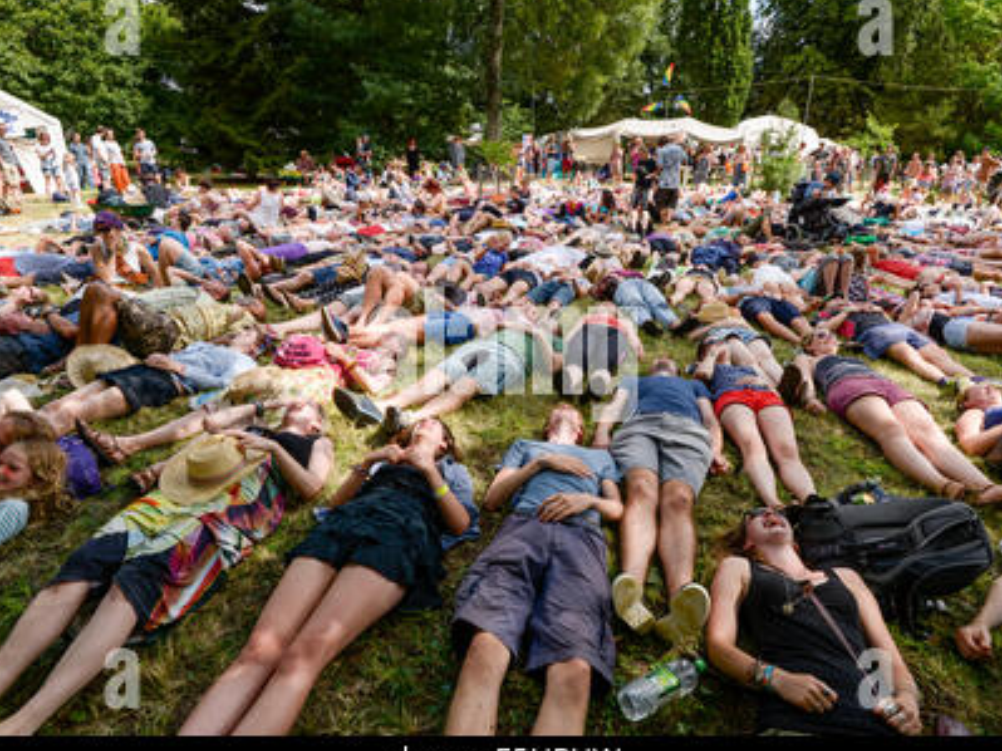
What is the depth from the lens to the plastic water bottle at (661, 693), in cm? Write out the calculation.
Edge pixels: (619, 710), (705, 662)
Actual span across the line of sight ≈ 42.0 cm
Span in pixels = √((705 - 619)² + (710 - 662)²) = 98 px
Focal length ≈ 510 px
Depth = focal length × actual span / span in pixels = 510 × 42.0 / 98 = 218.6 cm
